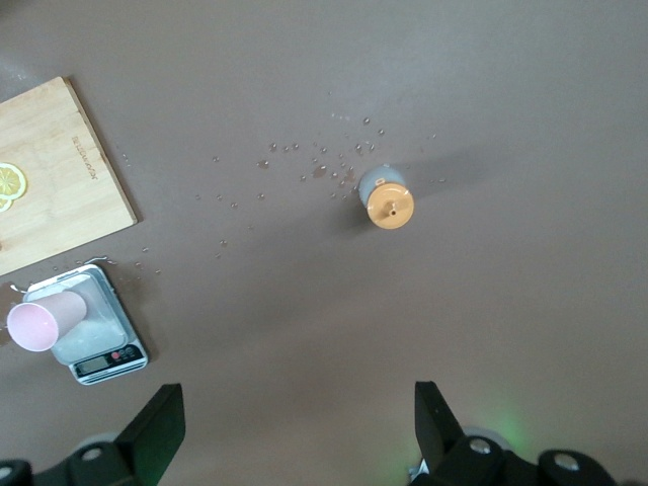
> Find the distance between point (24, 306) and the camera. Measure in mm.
roughly 553 mm
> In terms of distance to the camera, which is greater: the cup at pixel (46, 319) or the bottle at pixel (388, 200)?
the cup
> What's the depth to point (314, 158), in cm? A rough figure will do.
roughly 60 cm
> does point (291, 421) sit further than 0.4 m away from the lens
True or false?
true
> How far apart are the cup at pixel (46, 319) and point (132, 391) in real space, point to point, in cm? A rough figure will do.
roughly 24 cm
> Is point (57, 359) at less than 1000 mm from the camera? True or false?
true
